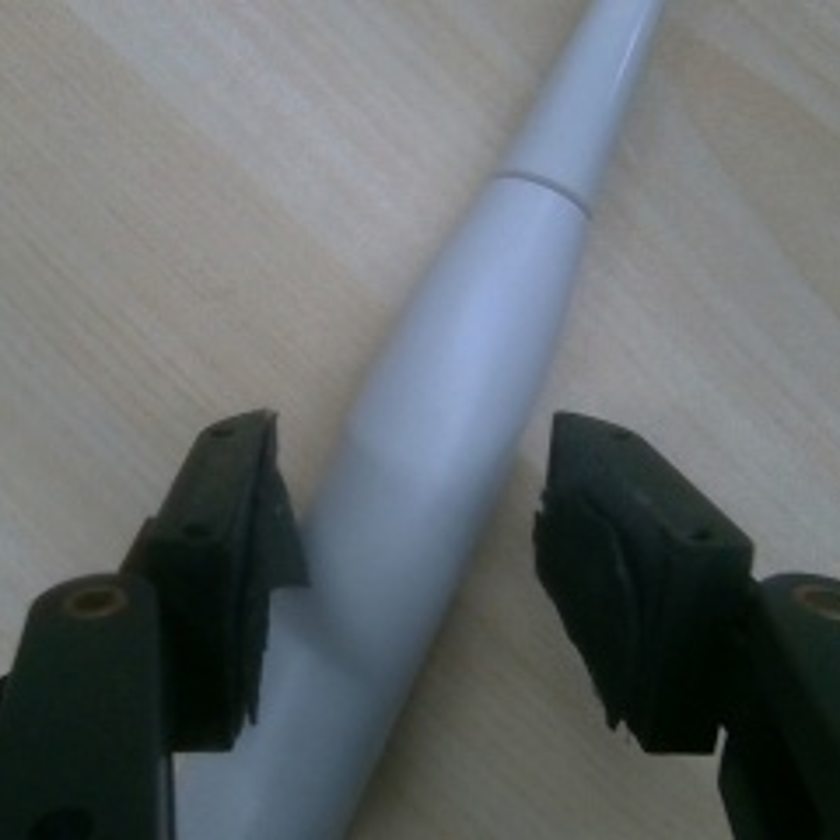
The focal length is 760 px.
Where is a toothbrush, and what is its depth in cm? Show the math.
Location: (421, 460)
Endpoints: (361, 391), (508, 458)
Size in the image = √((508 - 361)² + (458 - 391)²) = 162 px
Physical size ≈ 2.0 cm
Distance = focal length × physical size / size in the image = 760 × 2.0 / 162 = 9.4 cm
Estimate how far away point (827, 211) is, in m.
0.126
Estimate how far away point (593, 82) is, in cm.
11.7
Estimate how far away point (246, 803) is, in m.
0.085
